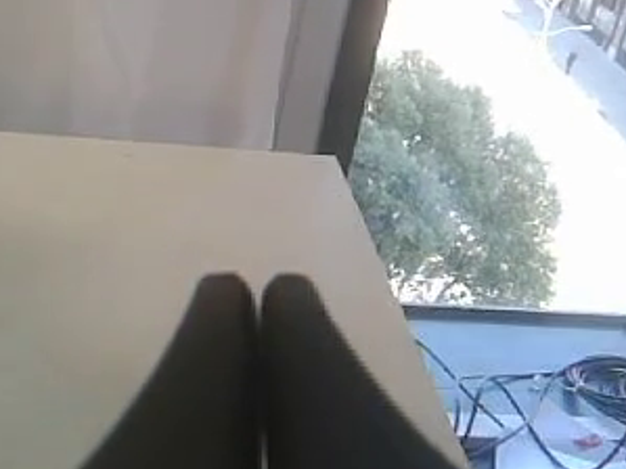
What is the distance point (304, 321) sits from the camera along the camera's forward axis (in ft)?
0.35

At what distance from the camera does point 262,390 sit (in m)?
0.10

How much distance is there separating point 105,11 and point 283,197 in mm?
246

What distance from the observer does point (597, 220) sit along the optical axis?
1.85 metres

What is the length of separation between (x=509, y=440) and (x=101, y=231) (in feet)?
3.49

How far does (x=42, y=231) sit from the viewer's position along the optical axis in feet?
2.79

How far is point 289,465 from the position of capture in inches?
3.37

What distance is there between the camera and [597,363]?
1964 millimetres

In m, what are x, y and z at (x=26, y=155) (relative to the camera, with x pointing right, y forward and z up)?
(-0.268, 0.948, 0.072)

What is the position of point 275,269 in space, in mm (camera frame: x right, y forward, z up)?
(-32, 874, -29)

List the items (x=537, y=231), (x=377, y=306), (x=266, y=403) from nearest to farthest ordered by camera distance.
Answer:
(x=266, y=403), (x=377, y=306), (x=537, y=231)

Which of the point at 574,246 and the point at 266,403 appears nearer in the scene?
the point at 266,403

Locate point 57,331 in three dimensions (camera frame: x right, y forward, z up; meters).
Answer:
(-0.184, 0.748, -0.070)

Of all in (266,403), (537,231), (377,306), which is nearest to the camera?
(266,403)

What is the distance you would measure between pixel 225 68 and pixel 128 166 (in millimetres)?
148

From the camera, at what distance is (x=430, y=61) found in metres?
1.58

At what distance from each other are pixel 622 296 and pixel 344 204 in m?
1.12

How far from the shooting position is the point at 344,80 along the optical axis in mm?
1248

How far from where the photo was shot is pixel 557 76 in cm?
166.1

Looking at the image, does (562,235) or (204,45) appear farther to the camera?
(562,235)

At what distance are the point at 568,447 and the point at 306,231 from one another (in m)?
0.98

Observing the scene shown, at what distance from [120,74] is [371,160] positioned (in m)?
0.72
